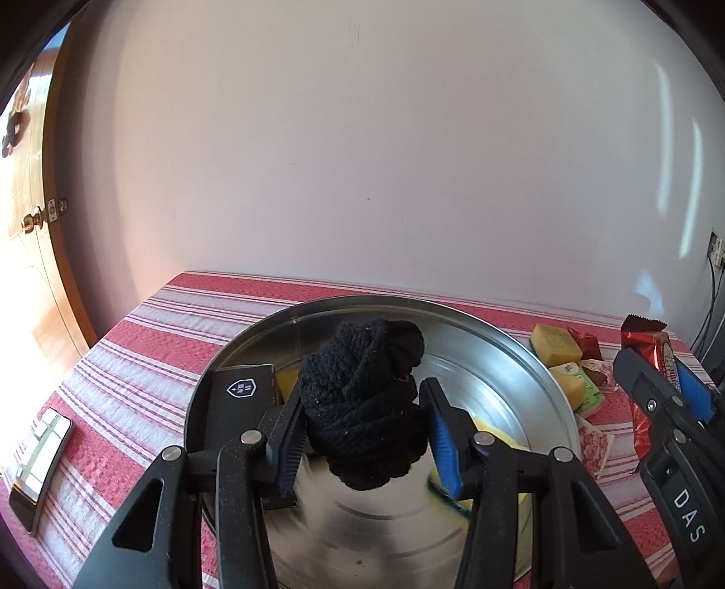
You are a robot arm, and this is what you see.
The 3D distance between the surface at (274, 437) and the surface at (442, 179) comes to 38.4 centimeters.
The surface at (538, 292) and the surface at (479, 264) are 12.9 centimeters apart.
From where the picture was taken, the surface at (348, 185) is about 37.7 centimeters away.
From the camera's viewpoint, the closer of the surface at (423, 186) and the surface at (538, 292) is the surface at (423, 186).
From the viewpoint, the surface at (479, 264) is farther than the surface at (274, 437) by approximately 34.0 centimeters.
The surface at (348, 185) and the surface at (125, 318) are 41.7 centimeters apart.
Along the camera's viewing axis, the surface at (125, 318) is 33.0 centimeters out.
